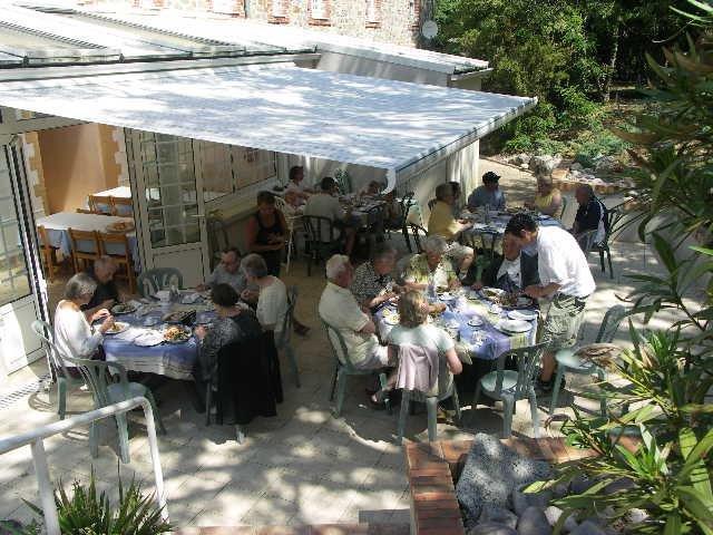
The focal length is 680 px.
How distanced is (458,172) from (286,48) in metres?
4.20

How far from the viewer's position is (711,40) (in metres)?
2.33

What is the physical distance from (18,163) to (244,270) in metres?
2.25

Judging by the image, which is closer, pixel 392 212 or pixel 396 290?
pixel 396 290

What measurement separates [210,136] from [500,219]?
17.2ft

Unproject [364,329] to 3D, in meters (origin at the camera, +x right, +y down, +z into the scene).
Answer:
(0.07, 0.52, 5.73)

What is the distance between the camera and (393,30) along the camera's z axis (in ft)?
81.9

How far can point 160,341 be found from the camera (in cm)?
565

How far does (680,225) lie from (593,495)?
999mm

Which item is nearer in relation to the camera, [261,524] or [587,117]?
[261,524]

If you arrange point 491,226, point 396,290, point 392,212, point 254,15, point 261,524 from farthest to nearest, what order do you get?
1. point 254,15
2. point 392,212
3. point 491,226
4. point 396,290
5. point 261,524

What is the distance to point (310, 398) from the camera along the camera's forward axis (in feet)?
20.7

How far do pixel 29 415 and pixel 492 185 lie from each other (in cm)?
676

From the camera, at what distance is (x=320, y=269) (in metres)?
9.97

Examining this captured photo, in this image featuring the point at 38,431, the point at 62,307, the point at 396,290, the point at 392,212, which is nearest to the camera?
the point at 38,431

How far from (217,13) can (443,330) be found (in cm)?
1362

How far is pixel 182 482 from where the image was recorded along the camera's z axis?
200 inches

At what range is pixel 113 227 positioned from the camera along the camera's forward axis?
926 centimetres

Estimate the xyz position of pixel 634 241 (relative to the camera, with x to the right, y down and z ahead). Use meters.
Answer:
(4.44, -0.42, 10.90)

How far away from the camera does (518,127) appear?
736 inches

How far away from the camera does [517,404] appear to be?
20.3 feet

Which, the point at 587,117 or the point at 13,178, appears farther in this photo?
the point at 587,117

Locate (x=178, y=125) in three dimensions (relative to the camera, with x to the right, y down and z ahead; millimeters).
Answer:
(-1425, -1139, 5477)
